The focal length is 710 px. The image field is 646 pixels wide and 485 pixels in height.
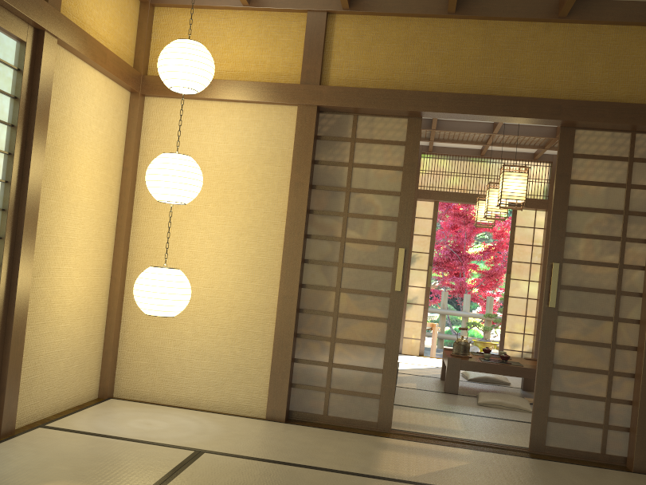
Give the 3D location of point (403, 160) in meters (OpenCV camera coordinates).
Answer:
(0.57, -0.58, 5.07)

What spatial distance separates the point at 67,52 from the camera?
13.6ft

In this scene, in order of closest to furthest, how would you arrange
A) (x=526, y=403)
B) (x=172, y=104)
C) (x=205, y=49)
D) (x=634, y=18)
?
(x=205, y=49) → (x=634, y=18) → (x=172, y=104) → (x=526, y=403)

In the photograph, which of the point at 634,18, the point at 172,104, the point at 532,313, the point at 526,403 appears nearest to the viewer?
the point at 634,18

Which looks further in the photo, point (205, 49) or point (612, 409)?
point (612, 409)

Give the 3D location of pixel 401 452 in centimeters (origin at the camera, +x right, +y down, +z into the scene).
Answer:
(48, 130, 439)

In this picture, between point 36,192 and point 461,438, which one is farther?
point 461,438

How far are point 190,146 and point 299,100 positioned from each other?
86cm

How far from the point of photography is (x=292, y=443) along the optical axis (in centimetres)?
432

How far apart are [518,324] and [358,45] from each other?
6199mm

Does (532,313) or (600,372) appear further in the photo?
(532,313)

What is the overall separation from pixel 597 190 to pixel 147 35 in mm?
3362

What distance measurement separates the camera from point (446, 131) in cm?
866

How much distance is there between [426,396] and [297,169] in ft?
9.16

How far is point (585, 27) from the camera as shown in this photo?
15.9 feet

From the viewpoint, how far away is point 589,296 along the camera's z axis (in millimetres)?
4871

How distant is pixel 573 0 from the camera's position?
4.50 metres

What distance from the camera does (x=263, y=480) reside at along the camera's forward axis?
138 inches

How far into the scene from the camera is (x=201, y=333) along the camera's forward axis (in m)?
5.06

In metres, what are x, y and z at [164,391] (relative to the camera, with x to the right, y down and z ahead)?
(-1.15, 1.08, 5.07)

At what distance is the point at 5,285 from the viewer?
3.71m

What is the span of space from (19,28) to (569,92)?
3.44m

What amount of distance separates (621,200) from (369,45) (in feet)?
6.61
